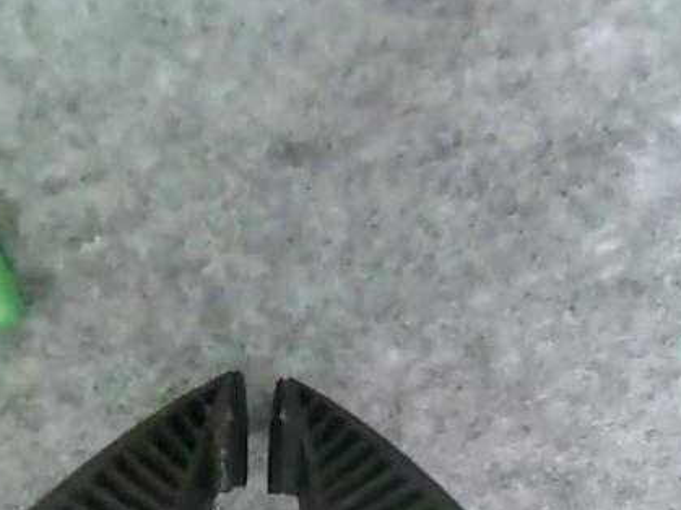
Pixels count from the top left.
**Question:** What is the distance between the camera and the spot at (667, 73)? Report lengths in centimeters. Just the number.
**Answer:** 13.2

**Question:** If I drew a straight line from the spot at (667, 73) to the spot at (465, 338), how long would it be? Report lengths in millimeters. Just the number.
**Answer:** 57

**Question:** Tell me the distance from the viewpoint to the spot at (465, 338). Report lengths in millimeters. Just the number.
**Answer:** 128

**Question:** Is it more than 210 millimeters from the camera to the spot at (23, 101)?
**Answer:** no

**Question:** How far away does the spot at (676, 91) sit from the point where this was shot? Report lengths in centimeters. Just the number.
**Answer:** 13.3

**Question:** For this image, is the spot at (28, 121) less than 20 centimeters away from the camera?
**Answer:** yes

